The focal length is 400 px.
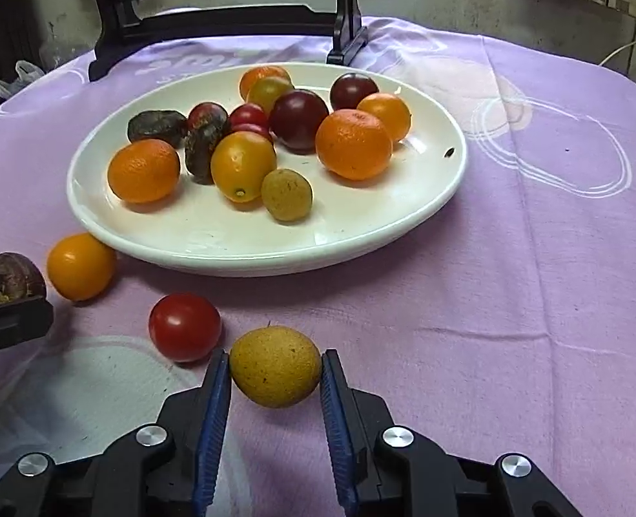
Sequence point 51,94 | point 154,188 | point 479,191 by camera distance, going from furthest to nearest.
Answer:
point 51,94, point 479,191, point 154,188

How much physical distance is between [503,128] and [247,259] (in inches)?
9.89

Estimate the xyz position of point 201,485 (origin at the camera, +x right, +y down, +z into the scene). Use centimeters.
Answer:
(-2.2, 4.6, 6.8)

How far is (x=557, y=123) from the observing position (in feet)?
0.980

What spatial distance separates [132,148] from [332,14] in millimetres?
314

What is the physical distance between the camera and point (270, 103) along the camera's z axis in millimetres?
269

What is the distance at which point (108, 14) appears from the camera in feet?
1.434

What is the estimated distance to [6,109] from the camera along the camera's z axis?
379 millimetres

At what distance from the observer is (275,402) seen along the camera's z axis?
0.369 ft

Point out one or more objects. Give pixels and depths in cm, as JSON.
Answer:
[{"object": "small yellow fruit", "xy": [276, 368], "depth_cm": 11.0}]

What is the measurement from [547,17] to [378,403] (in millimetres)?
1091

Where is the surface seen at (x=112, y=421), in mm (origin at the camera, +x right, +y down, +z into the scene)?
(-85, 69, 141)

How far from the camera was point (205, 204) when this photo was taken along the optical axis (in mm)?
226

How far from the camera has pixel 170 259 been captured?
0.154 meters

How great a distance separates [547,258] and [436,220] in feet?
0.231

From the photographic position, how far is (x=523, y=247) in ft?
0.679

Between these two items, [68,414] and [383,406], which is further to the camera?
[68,414]
